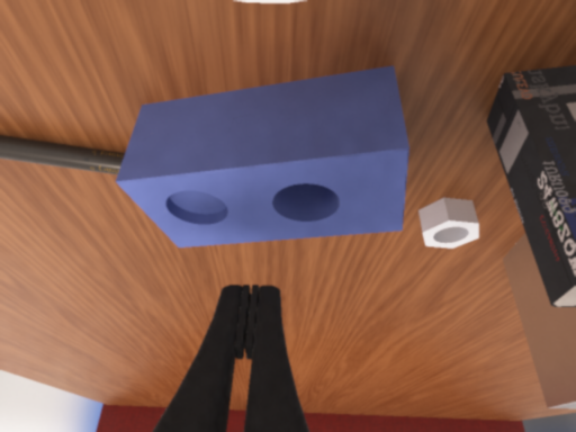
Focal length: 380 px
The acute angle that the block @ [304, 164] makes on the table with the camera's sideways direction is 12°.
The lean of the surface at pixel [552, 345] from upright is 0°.
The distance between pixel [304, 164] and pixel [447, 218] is 9.9 cm.
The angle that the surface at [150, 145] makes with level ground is 90°.
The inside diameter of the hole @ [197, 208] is 2.2 cm.
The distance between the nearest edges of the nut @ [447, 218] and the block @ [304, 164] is 4.3 cm.
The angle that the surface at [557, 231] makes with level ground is 90°.
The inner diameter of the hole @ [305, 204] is 2.3 cm.
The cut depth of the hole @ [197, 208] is 0.5 cm.
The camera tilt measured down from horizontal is 32°.
